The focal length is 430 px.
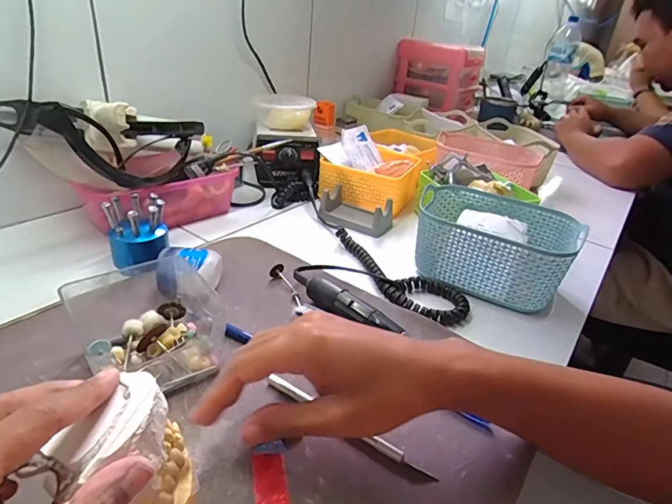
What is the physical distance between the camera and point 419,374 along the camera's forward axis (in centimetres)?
24.2

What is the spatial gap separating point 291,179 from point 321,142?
22.8 centimetres

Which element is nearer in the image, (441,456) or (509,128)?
(441,456)

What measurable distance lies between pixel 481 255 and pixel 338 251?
7.01 inches

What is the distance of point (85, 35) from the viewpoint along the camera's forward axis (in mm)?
507

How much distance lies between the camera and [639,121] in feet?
4.351

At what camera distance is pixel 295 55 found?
79.1 cm

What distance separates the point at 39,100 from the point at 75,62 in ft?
0.217

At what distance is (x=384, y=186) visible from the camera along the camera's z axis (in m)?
0.607

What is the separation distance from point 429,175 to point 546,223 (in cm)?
17.5

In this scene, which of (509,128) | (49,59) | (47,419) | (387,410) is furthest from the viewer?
(509,128)

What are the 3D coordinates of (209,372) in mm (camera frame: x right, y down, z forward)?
(-98, 94, 333)

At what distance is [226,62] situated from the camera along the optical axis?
28.73 inches

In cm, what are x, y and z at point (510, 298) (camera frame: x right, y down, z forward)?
(18.3, 4.9, 45.2)

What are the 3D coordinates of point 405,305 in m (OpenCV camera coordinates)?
(0.071, 0.055, 0.442)

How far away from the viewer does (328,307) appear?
1.334 ft

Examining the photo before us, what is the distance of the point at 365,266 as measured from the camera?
19.84 inches

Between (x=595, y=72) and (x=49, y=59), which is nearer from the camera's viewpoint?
(x=49, y=59)

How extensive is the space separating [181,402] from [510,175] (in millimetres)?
575

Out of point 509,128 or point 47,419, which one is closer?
point 47,419

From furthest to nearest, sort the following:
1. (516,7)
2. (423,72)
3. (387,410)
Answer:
(516,7)
(423,72)
(387,410)

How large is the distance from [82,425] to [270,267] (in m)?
0.288

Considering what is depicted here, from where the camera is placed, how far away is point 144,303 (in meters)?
0.391
